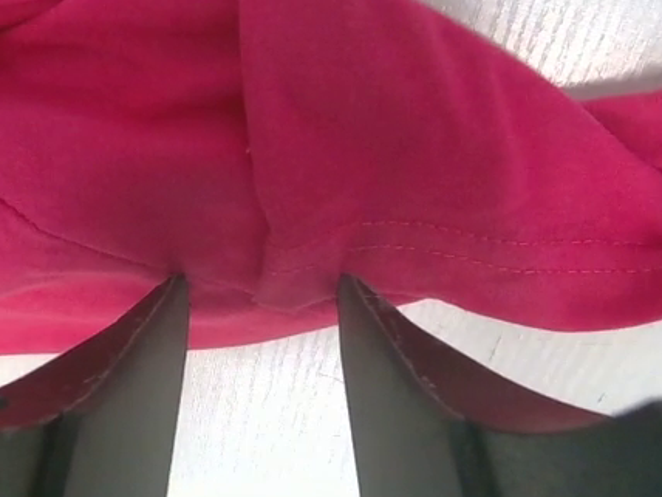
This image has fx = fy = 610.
Is the spot at pixel (243,246) further away from the camera than the spot at pixel (183,466)?
No.
Is the spot at pixel (235,370) further away from the camera than the spot at pixel (272,191)?
Yes.
Is the spot at pixel (119,166) further away from the camera than the spot at pixel (65,387)?
Yes.
Estimate, in the real 3D scene, the distance from the spot at pixel (243,246) to the spot at pixel (183,466). [meters]
0.108
